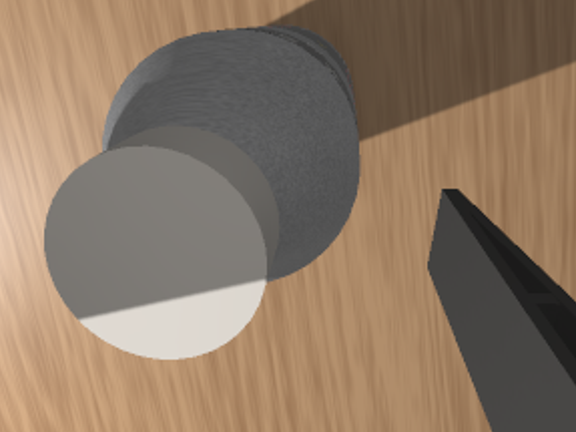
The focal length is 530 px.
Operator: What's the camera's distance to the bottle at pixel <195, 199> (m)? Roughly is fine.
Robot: The depth is 0.07 metres.
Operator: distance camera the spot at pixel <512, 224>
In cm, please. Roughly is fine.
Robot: Somewhere near 22 centimetres.
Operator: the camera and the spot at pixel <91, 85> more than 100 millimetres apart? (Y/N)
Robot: Y
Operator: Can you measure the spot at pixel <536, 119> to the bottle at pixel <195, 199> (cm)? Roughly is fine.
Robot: That's roughly 17 centimetres.
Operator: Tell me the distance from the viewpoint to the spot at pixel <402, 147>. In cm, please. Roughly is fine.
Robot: 21 centimetres or so.
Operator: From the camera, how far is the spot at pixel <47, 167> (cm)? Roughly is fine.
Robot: The spot at pixel <47, 167> sits about 23 centimetres away.
